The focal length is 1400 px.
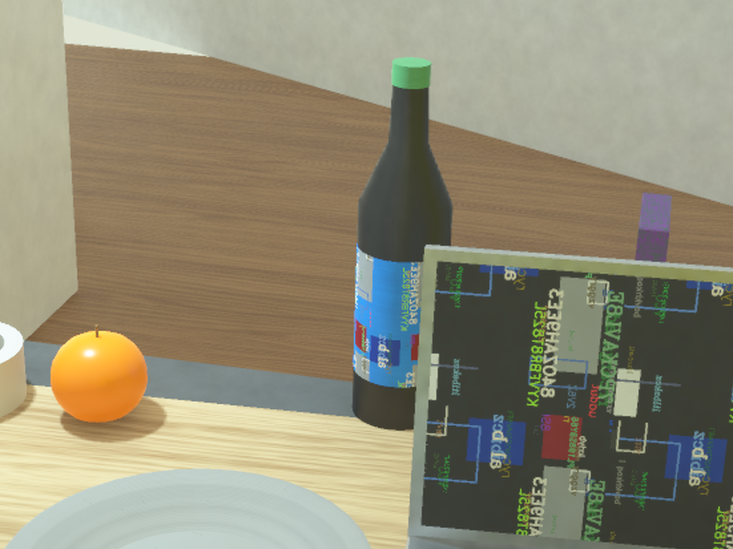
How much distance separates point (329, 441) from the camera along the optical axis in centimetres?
113.8

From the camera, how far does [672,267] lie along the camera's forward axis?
919 millimetres

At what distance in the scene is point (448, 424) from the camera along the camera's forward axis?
96.8 cm

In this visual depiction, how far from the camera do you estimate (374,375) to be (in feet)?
3.76

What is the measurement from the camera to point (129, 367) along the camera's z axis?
1132 millimetres

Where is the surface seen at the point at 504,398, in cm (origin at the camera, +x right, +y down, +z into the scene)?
(9.5, 8.5, 95.8)

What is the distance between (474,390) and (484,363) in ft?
0.07

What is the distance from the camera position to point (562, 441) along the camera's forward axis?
961 millimetres

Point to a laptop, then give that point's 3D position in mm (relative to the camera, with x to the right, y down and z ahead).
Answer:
[664,472], at (205, 136, 958)

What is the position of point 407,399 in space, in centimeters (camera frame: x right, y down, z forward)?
(3.4, 10.2, 114.9)

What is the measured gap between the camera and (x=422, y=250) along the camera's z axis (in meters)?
1.10

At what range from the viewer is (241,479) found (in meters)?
1.04
